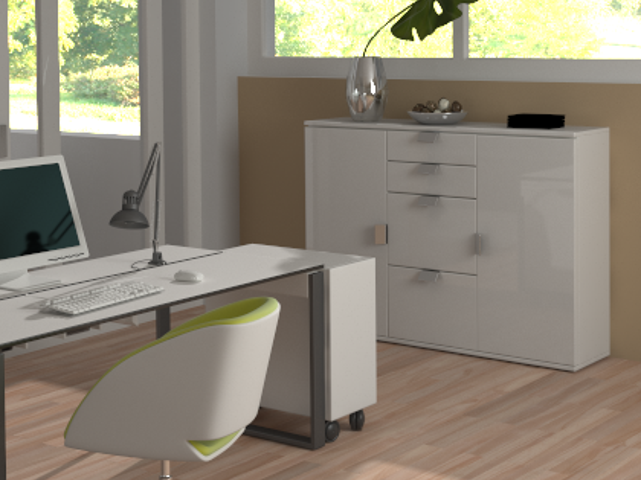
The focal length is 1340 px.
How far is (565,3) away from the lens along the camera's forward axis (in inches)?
256

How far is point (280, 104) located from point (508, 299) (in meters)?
1.88

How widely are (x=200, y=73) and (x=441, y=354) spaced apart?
7.13 feet

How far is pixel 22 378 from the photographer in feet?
20.3

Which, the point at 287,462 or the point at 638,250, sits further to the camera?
the point at 638,250

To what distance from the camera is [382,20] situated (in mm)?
7134

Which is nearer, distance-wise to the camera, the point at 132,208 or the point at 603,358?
the point at 132,208

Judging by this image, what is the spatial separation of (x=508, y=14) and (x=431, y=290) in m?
1.43

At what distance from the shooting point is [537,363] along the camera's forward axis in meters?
6.31

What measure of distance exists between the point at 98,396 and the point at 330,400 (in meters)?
1.56

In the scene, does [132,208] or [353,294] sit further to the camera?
[353,294]

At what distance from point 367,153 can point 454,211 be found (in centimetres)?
56

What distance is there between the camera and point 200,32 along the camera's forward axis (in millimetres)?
7512

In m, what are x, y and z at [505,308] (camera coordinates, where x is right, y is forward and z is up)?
(0.87, 6.37, -0.31)

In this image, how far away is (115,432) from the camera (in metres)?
3.74

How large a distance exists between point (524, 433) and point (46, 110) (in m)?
2.86

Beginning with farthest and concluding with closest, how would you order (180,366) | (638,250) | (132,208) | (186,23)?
(186,23), (638,250), (132,208), (180,366)

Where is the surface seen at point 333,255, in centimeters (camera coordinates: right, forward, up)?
(5, 537, -6)

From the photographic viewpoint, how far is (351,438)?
529cm

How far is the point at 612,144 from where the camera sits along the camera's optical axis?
634cm

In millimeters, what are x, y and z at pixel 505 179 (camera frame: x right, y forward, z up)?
(862, 6274, 287)

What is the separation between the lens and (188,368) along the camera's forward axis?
3646 mm

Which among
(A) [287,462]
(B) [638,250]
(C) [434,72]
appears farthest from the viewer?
(C) [434,72]
